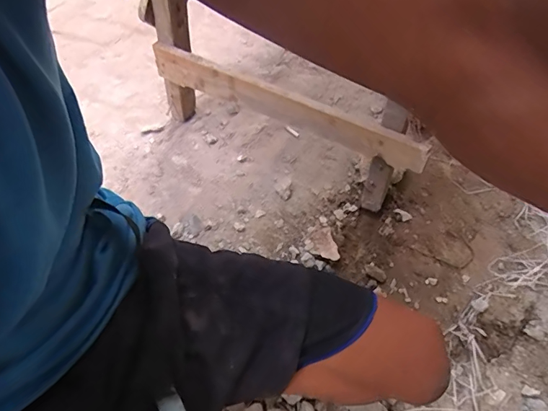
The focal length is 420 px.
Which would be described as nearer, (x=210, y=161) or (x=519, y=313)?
(x=519, y=313)

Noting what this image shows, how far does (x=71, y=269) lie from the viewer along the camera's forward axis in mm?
382

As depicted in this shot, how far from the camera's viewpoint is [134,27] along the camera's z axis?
4.448 ft

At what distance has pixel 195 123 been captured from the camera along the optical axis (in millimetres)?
1039

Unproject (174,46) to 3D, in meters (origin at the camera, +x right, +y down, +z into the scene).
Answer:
(-0.198, -0.318, 0.839)

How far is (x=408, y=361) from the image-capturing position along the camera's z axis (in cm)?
44.1

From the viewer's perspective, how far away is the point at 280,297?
43.2 centimetres

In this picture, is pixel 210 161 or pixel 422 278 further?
pixel 210 161

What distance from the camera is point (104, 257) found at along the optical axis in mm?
415

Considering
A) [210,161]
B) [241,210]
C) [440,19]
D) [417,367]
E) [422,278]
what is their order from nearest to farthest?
[440,19], [417,367], [422,278], [241,210], [210,161]

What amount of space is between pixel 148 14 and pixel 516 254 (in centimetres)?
82.6

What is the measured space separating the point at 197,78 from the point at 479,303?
65.8 centimetres

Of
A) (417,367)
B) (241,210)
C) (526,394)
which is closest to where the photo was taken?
(417,367)

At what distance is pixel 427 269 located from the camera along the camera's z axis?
2.449ft

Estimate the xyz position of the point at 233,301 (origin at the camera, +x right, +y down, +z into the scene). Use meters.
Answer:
(-0.041, 0.097, 0.426)

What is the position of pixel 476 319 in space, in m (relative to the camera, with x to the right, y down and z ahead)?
(0.325, 0.183, 0.673)

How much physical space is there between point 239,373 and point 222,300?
72 millimetres

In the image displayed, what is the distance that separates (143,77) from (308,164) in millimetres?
567

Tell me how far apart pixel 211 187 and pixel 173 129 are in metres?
0.225

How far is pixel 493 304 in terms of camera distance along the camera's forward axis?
673 millimetres

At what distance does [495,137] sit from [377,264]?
2.269 feet

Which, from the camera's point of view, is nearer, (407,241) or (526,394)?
(526,394)

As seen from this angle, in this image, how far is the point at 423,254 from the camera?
770mm
